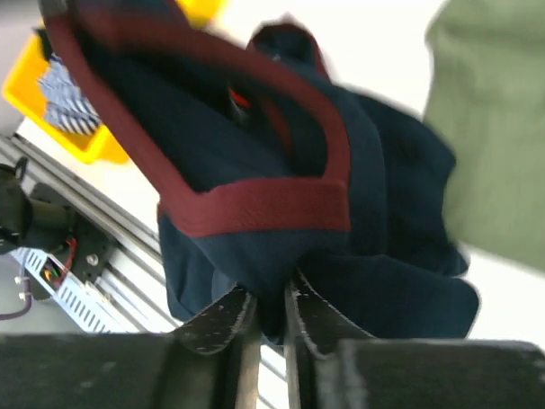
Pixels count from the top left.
How much further along its pointing direction must the tool tip go to reach the level of the striped garment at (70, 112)?
a. 19.2 cm
b. 54.8 cm
c. 32.5 cm
c

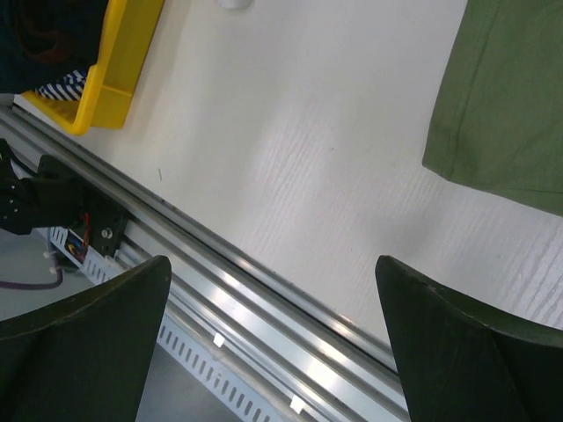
How much further along its pointing direction must the tool tip go to reach the level of the striped garment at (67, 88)?
a. 29.9 cm
b. 17.9 cm
a

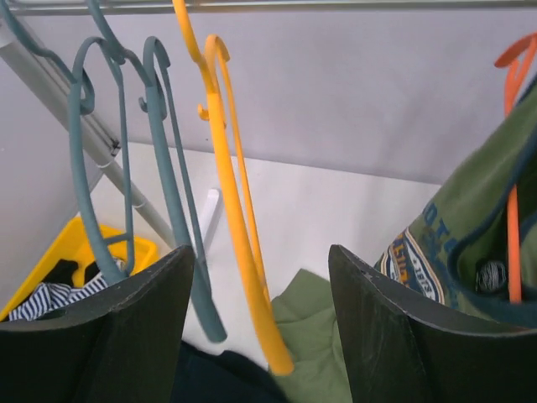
How much further along its pointing direction must the tool tip go to reach the level of the rack pole at (38, 73)?
a. 12.5 cm
b. 21.4 cm
c. 7.3 cm
b

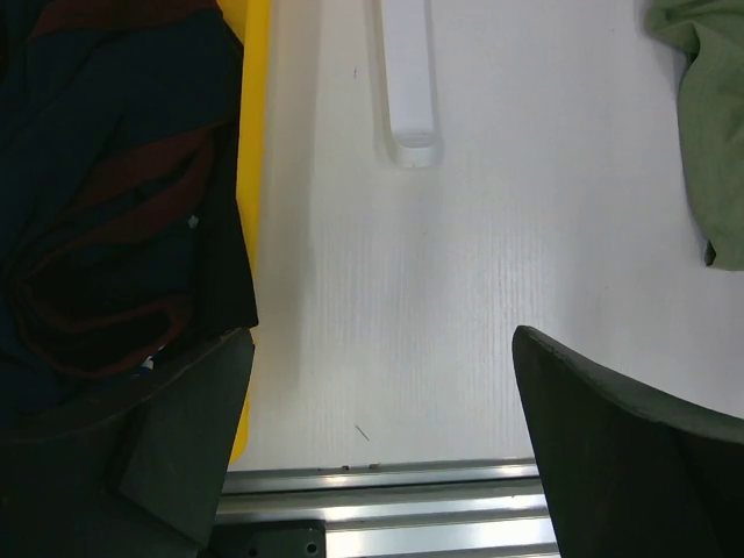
How much further along its pointing direction must the tool tip go to reach the level of the yellow bin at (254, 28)?
a. 17.6 cm
b. 32.4 cm
a

